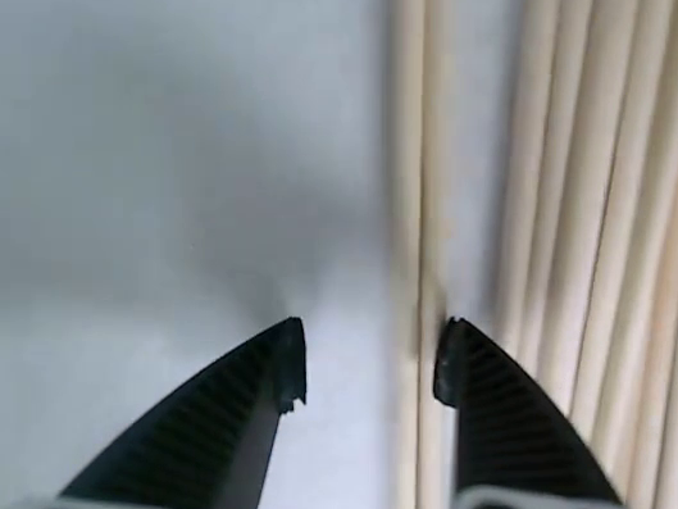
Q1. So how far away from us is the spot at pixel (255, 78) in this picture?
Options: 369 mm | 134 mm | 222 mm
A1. 134 mm

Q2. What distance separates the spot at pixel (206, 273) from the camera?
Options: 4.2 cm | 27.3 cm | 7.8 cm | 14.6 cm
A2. 14.6 cm

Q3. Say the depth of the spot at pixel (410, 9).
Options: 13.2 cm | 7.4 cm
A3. 13.2 cm

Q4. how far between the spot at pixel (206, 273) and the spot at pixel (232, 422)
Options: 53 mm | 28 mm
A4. 53 mm

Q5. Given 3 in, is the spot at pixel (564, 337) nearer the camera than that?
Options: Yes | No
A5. No

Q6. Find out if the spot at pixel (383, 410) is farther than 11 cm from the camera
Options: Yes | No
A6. Yes

